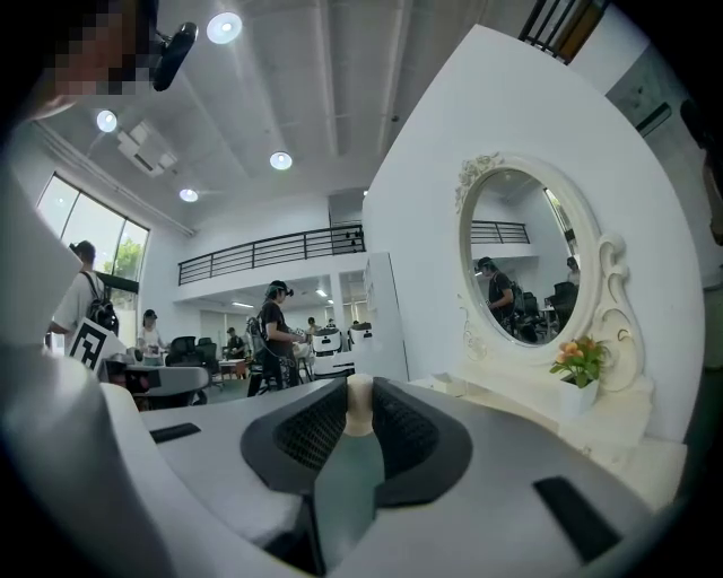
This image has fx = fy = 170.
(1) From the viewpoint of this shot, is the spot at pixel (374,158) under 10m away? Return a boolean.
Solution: True
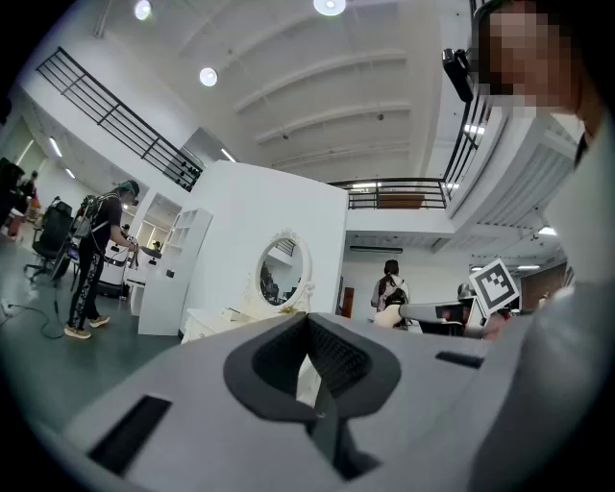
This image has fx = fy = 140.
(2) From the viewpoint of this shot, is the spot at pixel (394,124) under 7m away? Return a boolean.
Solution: True
